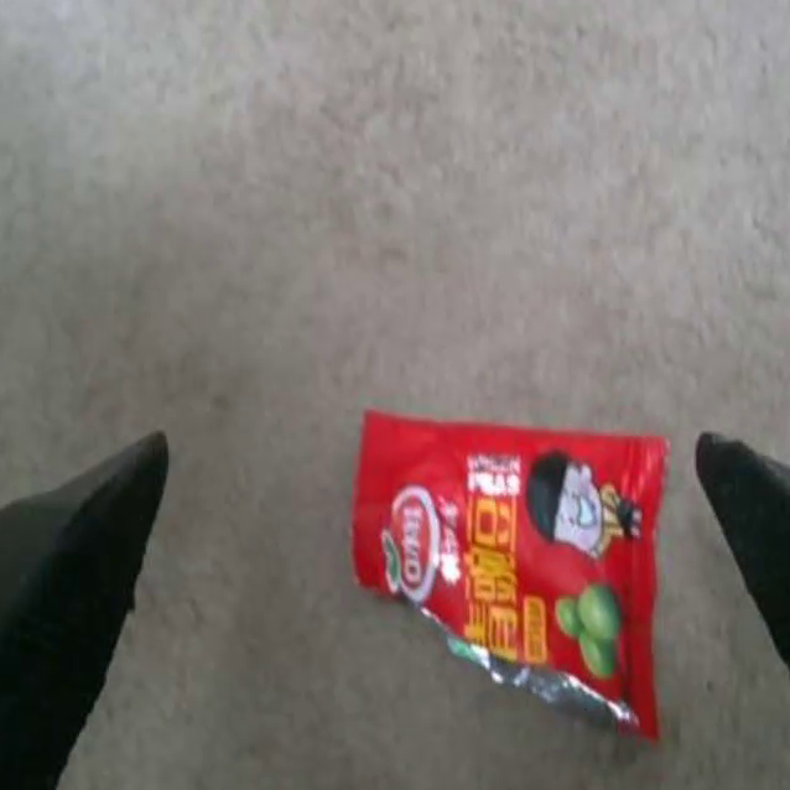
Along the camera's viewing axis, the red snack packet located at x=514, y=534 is 5.4 inches out.
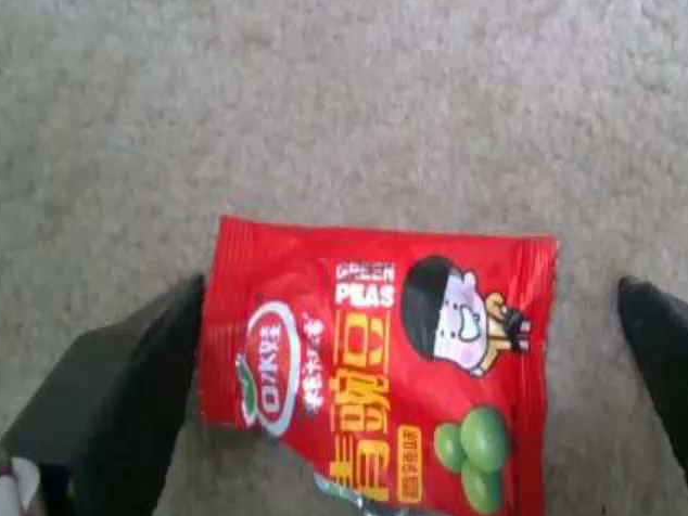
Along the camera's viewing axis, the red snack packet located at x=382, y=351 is 4.6 inches out.
